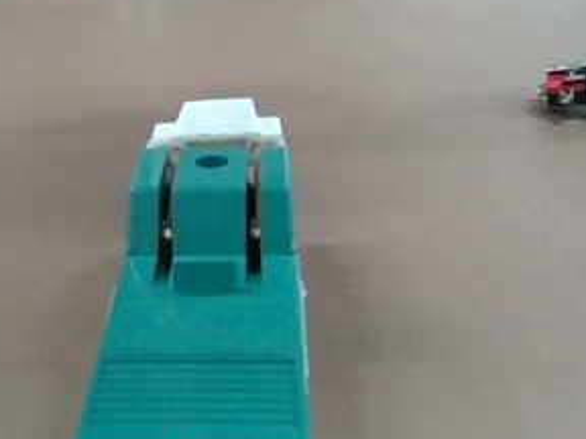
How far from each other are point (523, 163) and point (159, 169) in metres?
0.18

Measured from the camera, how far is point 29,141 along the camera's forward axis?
0.35m

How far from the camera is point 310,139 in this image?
0.35 metres

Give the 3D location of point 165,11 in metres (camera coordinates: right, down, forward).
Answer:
(-0.096, -0.157, 0.591)

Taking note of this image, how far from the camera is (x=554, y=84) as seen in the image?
1.248 ft

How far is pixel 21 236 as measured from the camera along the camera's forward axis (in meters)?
0.27

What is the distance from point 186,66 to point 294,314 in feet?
1.02

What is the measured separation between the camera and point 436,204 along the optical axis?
0.30 metres

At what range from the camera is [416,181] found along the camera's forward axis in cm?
31.3

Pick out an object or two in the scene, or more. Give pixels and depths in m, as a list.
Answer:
- switch (200, 374): 0.155 m

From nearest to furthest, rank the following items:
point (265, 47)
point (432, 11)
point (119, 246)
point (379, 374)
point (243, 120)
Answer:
point (379, 374) < point (243, 120) < point (119, 246) < point (265, 47) < point (432, 11)

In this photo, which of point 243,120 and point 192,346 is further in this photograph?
point 243,120

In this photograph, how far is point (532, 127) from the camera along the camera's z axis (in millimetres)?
369

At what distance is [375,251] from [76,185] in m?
0.12

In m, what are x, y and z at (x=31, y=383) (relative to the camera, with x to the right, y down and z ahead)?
(-0.068, 0.043, 0.198)

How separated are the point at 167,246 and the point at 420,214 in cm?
12.2

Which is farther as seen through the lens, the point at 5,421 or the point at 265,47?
the point at 265,47

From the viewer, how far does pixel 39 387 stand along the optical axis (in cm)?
19.6
